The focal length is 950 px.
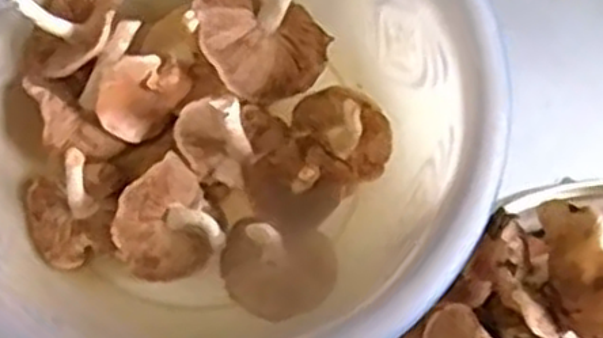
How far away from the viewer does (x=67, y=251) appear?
1.835 feet

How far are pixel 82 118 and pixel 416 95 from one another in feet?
0.672

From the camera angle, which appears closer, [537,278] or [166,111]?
[537,278]

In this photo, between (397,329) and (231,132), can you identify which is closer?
(397,329)

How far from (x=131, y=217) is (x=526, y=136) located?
17.97 inches

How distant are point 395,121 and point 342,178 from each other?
55 millimetres

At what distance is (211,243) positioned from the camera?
0.554 m

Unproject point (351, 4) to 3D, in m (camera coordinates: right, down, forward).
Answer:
(0.031, -0.104, 0.601)

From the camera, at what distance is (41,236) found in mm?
570

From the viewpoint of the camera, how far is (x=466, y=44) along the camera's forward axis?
0.520 metres

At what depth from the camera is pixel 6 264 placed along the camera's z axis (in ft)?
1.755

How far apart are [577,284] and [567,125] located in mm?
433

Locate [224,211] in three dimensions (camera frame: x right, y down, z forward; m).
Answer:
(-0.048, 0.026, 0.583)

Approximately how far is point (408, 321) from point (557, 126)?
1.529ft

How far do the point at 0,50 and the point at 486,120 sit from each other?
29.9 centimetres

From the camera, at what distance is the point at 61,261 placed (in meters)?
0.560

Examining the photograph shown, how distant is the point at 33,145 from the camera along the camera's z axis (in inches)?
23.81

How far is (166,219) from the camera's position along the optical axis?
1.824ft

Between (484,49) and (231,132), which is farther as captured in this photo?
(231,132)

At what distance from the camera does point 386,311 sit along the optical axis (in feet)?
1.522

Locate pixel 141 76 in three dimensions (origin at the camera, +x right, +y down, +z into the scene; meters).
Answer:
(-0.094, -0.054, 0.554)
